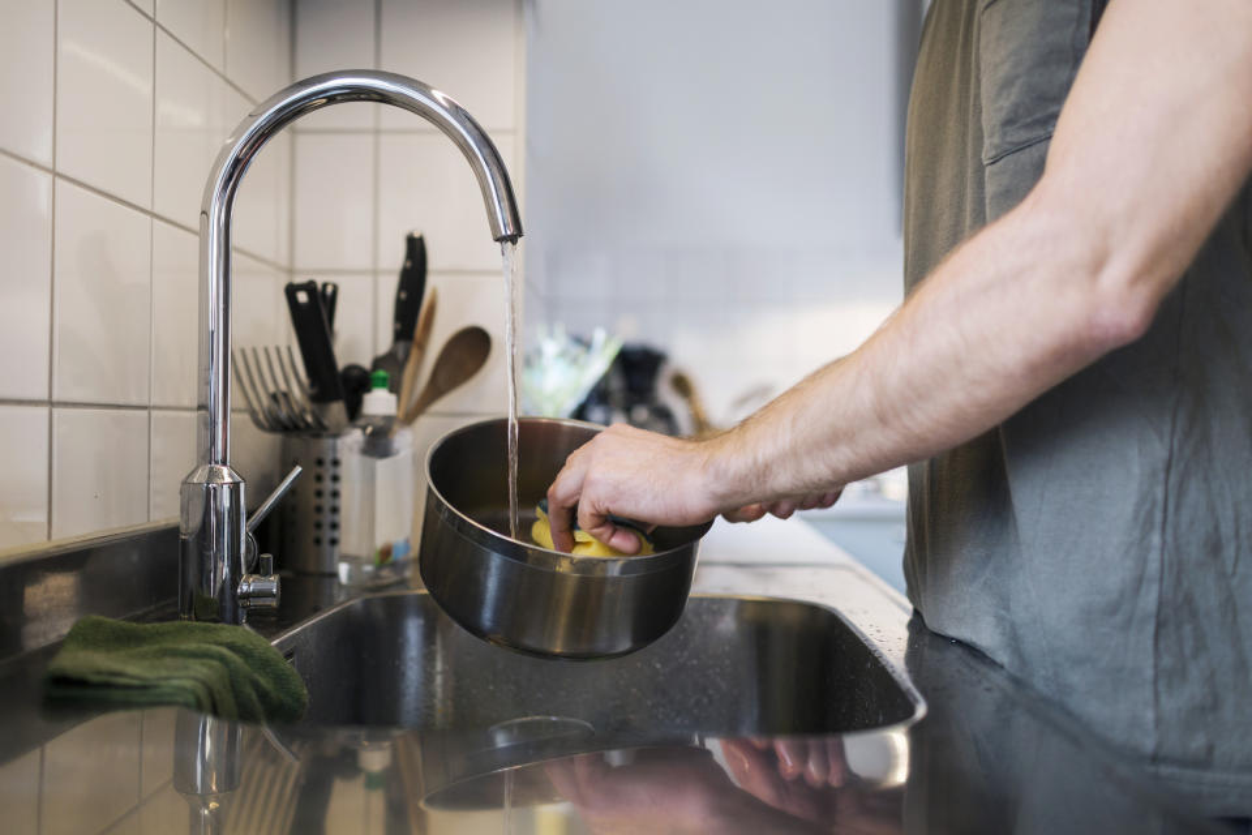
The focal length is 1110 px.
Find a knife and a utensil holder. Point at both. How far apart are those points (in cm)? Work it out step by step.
Knife: at (404, 309), depth ≈ 102.7 cm
Utensil holder: at (313, 504), depth ≈ 96.0 cm
Difference across the image ≈ 18.7 cm
Depth difference = 102.7 − 96.0 = 6.7 cm
Distance = √(difference across the image² + depth difference²) = √(18.7² + 6.7²) = 19.9 cm
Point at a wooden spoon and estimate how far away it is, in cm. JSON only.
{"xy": [417, 347], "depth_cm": 106.0}
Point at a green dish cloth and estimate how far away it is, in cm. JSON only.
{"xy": [176, 668], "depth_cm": 57.9}
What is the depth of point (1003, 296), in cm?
52.0
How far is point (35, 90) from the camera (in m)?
0.708
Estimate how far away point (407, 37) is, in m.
1.082
